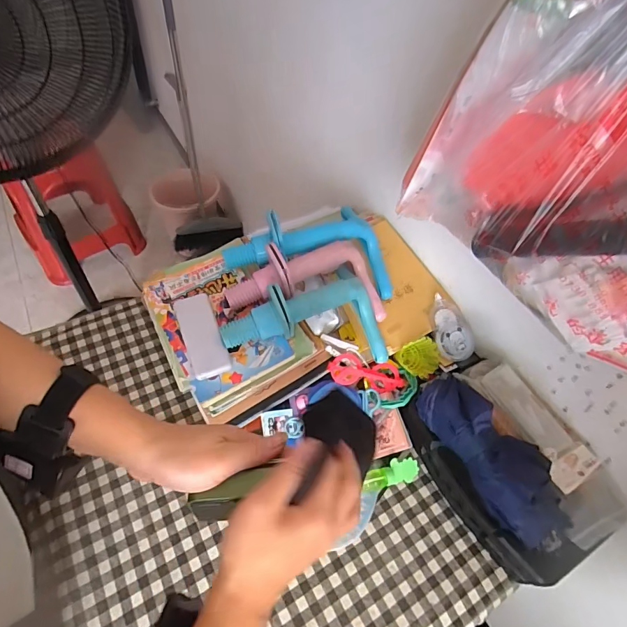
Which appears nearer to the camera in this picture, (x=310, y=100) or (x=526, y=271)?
(x=526, y=271)

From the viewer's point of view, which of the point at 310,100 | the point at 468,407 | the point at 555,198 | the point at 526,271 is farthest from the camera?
the point at 310,100

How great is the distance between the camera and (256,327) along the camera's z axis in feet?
1.856

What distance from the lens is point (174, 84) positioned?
1066mm

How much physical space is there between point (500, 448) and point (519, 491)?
0.048 m

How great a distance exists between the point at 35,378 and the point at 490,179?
0.427 meters

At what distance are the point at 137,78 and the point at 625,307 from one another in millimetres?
2209

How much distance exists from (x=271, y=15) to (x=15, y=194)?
953mm

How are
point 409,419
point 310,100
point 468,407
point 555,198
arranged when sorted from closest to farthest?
point 555,198 < point 468,407 < point 409,419 < point 310,100

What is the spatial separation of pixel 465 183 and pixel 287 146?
4.643 feet

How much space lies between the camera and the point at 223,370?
548 millimetres

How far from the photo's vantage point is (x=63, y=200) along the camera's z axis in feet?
5.107

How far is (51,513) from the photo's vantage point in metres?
0.510

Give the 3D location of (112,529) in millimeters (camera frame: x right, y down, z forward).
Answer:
(-255, 273, 514)

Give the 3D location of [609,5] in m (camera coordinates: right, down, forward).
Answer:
(0.203, -0.211, 0.283)

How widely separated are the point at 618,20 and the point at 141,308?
2.270 feet

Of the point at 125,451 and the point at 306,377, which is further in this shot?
the point at 306,377

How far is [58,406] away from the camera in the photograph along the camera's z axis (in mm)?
286

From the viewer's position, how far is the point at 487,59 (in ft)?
1.098

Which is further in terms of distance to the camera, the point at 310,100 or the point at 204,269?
the point at 310,100

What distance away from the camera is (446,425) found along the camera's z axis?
1.750 feet

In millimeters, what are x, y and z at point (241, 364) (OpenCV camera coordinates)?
(-100, 70, 560)

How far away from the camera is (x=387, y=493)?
0.577 meters
